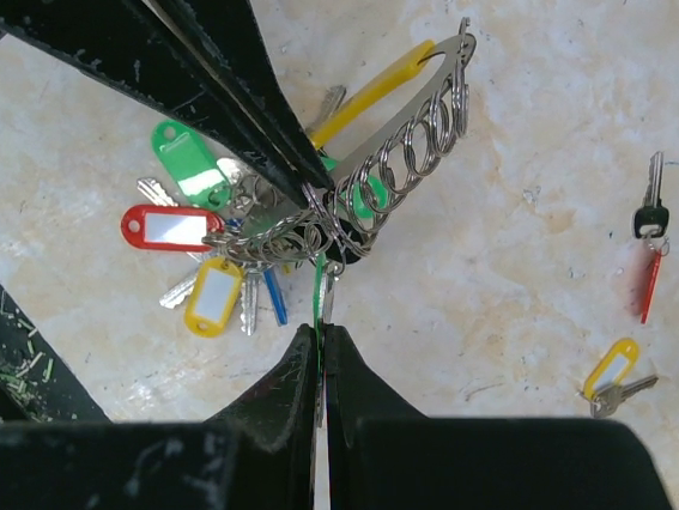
- range to the spot at pixel (471, 83): 253mm.
- camera depth of the spot at pixel (116, 218): 230mm.
- the spot at pixel (667, 390) distance to camera: 322mm.
- the spot at pixel (584, 42) distance from lens: 261mm.
- true distance the spot at pixel (667, 390) to the spot at pixel (168, 206): 348mm.
